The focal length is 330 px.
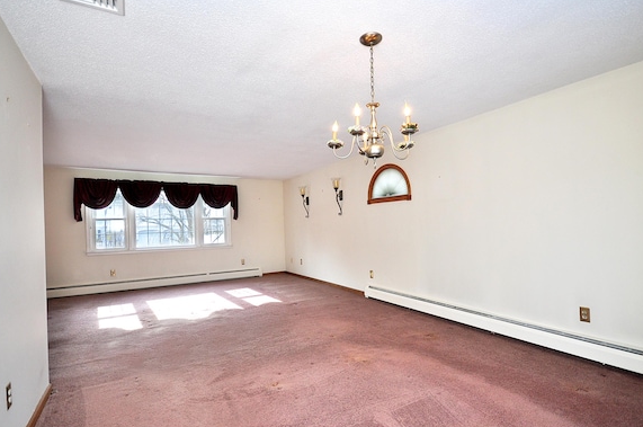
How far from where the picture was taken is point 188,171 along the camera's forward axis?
21.1ft

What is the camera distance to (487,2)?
1.69 metres

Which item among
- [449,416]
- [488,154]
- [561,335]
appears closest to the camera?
[449,416]

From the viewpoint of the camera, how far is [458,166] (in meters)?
3.75

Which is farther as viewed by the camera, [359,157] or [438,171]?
[359,157]

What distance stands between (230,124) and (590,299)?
149 inches

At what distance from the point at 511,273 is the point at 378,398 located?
1959 millimetres

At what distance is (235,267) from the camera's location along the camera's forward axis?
23.9 feet

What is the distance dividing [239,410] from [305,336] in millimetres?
1394

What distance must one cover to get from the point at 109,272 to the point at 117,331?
2807 mm

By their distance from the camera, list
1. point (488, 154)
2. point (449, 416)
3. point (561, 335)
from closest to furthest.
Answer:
1. point (449, 416)
2. point (561, 335)
3. point (488, 154)

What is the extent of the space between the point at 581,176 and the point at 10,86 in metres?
4.06

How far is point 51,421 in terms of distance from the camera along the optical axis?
207cm

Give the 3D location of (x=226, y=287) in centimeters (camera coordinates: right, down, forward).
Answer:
(-178, 141, 625)

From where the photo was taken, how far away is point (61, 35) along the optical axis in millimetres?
1959

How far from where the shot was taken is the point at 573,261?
2764 mm

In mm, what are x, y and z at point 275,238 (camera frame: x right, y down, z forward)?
(-1086, 593, 7828)

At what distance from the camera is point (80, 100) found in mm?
2930

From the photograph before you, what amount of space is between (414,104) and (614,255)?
2.06 metres

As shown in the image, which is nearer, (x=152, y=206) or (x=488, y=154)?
(x=488, y=154)

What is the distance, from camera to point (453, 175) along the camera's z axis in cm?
381

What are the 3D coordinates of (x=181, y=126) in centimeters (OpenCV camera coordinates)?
(-153, -95, 367)

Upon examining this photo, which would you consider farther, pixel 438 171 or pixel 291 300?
pixel 291 300
